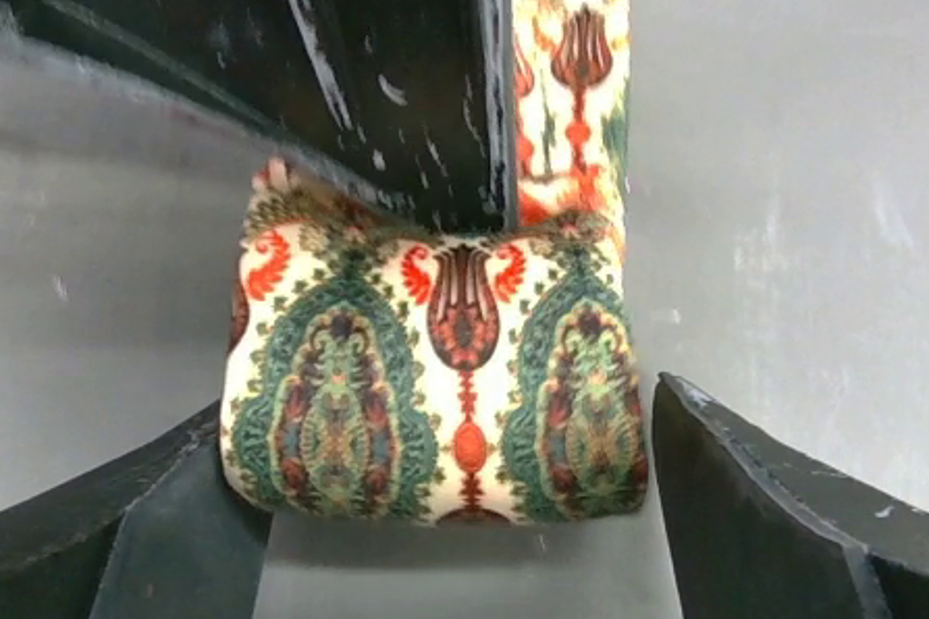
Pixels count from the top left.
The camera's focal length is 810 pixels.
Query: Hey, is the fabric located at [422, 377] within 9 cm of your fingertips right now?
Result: Yes
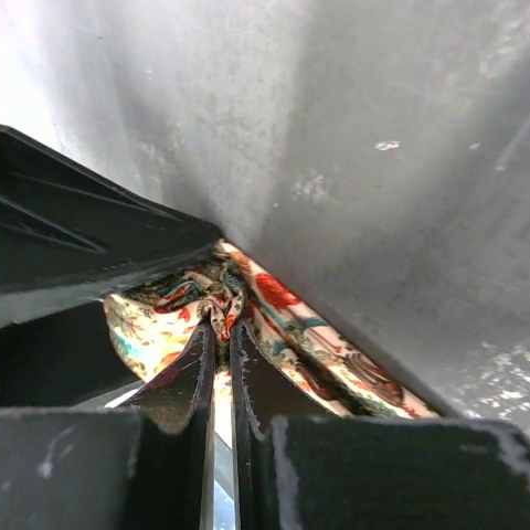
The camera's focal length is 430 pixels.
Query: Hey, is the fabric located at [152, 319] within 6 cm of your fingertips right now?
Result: Yes
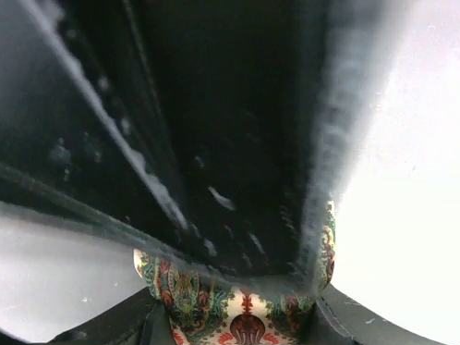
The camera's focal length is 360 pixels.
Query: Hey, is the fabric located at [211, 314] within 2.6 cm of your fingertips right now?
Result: No
